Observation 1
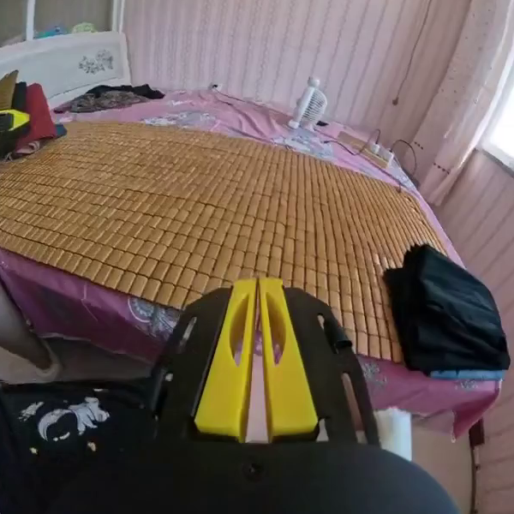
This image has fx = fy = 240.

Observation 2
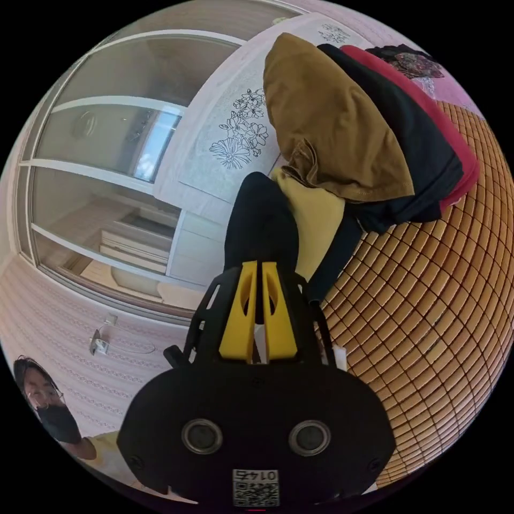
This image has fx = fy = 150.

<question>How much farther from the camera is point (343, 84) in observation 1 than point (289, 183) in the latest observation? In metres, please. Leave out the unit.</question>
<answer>1.313</answer>
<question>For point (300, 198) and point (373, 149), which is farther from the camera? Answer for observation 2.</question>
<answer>point (300, 198)</answer>
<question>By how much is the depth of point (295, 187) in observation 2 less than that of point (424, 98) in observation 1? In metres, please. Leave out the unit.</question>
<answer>1.190</answer>
